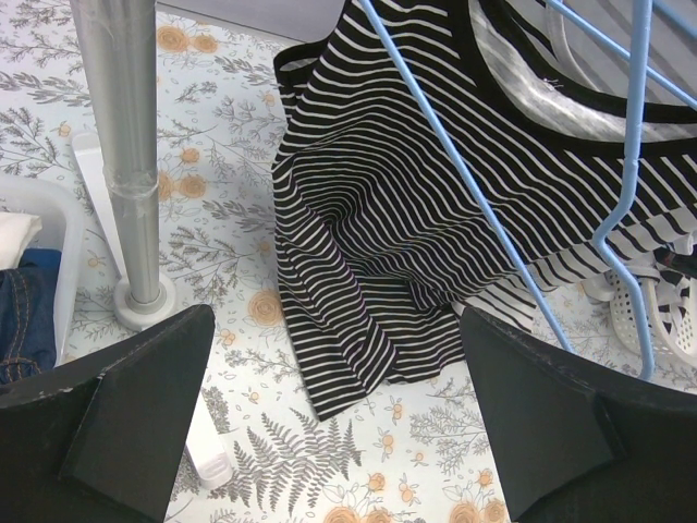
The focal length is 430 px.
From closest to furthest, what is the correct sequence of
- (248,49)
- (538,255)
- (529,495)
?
(529,495), (538,255), (248,49)

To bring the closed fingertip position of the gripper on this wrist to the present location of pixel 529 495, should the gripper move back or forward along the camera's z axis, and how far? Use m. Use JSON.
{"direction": "back", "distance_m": 0.051}

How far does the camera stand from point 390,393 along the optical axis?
1.600 ft

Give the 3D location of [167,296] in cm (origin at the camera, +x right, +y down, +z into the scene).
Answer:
(-16.7, 3.0, 41.1)

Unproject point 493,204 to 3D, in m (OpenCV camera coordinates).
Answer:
(0.120, -0.048, 0.333)

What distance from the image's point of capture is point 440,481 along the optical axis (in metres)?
0.478

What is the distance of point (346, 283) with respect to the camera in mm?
432

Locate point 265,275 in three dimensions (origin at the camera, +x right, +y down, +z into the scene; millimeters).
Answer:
(-84, 11, 479)

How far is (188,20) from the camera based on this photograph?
541mm

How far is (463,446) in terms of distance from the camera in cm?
49.9

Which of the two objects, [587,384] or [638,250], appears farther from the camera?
[638,250]

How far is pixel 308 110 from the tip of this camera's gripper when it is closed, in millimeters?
191

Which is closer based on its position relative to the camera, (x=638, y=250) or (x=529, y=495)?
(x=529, y=495)

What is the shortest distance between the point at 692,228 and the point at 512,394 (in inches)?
13.16

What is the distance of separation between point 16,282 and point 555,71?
391 mm

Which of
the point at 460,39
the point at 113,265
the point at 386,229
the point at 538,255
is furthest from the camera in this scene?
the point at 113,265

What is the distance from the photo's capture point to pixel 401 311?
0.503m

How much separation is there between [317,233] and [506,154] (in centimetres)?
17.3

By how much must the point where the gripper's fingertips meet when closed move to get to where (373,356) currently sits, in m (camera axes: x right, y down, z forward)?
(0.038, 0.082, 0.320)

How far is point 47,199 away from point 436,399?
1.440ft

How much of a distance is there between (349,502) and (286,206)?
1.019 feet

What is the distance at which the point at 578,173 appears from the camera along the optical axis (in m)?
0.289

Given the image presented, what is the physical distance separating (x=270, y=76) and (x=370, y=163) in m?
0.267

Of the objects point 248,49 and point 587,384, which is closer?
point 587,384

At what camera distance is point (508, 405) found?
11.0 cm

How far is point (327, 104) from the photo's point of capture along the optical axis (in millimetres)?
289

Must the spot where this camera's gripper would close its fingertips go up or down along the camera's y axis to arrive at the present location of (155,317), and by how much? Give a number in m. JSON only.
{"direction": "down", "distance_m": 0.031}
